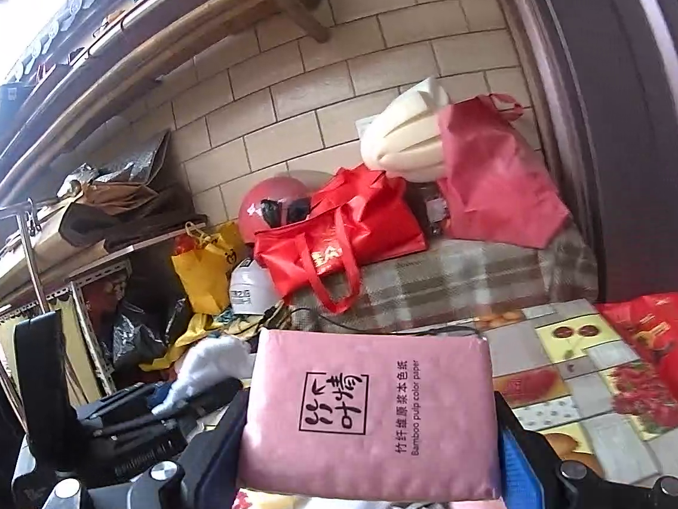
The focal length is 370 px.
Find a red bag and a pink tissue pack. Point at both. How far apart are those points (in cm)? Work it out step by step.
Red bag: at (361, 219), depth ≈ 77.9 cm
Pink tissue pack: at (347, 416), depth ≈ 8.8 cm
Difference in the image plane ≈ 19.8 cm
Depth difference = 77.9 − 8.8 = 69.1 cm
Distance = √(difference in the image plane² + depth difference²) = √(19.8² + 69.1²) = 71.9 cm
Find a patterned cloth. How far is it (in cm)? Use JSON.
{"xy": [457, 279], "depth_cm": 78.0}
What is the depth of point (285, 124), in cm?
107.1
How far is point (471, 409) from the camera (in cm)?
8.9
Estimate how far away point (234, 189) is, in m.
1.168
